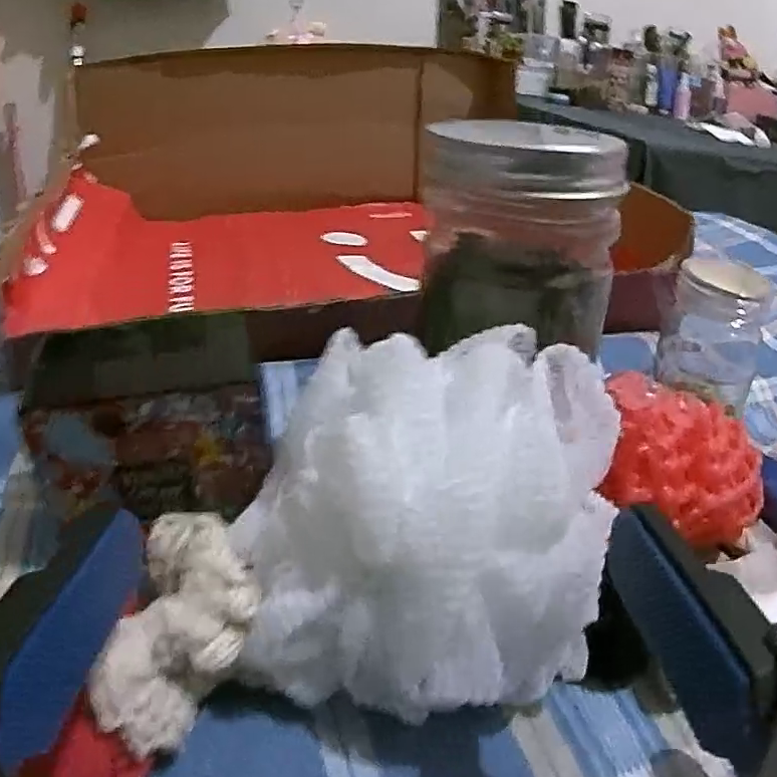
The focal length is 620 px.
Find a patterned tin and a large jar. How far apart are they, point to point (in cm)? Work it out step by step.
Patterned tin: pixel (151, 445), depth ≈ 15.7 cm
Large jar: pixel (518, 234), depth ≈ 14.9 cm
Gap in the image plane ≈ 11.1 cm
Depth gap = 15.7 − 14.9 = 0.8 cm
Total distance = √(gap in the image plane² + depth gap²) = √(11.1² + 0.8²) = 11.1 cm
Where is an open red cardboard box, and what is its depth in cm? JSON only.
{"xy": [271, 244], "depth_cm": 43.2}
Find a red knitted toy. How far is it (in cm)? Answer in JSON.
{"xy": [80, 766], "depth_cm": 9.2}
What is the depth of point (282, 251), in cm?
41.8
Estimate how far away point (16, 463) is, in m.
0.20
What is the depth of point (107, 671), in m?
0.10
